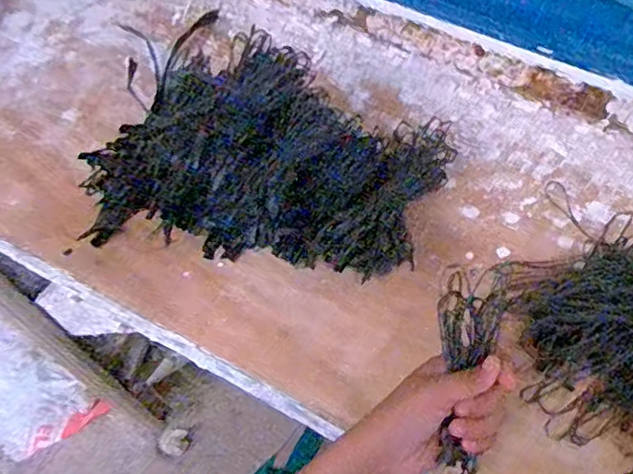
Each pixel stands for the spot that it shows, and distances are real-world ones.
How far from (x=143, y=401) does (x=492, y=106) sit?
969mm

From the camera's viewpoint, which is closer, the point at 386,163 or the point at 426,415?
the point at 426,415

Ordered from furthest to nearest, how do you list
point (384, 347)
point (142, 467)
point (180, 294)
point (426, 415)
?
point (142, 467)
point (180, 294)
point (384, 347)
point (426, 415)

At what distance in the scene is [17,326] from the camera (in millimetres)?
1426

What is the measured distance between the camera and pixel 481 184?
0.554 m

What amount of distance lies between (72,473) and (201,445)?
0.250 metres

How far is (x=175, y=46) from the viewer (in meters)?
0.685

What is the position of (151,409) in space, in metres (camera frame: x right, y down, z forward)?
(-0.331, 0.355, 1.255)

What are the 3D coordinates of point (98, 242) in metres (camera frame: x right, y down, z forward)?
(-0.187, 0.006, 0.547)

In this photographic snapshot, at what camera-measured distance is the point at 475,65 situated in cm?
62.4

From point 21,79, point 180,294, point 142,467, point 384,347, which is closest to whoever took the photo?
point 384,347

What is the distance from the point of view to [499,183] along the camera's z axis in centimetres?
55.3

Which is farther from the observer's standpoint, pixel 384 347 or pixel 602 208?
pixel 602 208

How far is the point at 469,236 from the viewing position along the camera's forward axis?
0.528m

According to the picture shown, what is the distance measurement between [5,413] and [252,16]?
104.8cm

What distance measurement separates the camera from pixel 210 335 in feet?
1.639

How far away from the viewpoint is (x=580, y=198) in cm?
53.6

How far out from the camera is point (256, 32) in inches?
20.25

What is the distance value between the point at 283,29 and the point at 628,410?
21.01 inches

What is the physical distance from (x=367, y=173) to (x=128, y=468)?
37.59 inches

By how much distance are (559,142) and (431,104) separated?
140mm

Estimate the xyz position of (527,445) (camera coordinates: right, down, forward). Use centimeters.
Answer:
(15.8, 15.6, 41.6)

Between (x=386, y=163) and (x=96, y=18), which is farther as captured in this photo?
(x=96, y=18)
